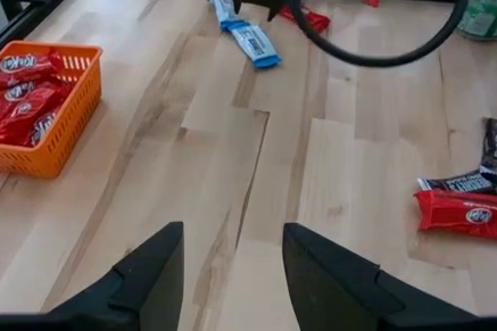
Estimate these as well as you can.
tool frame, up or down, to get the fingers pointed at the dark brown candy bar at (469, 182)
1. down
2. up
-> 1
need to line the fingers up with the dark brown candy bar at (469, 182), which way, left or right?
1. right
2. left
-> 1
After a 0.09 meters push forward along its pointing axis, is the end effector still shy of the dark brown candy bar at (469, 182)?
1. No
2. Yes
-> 2
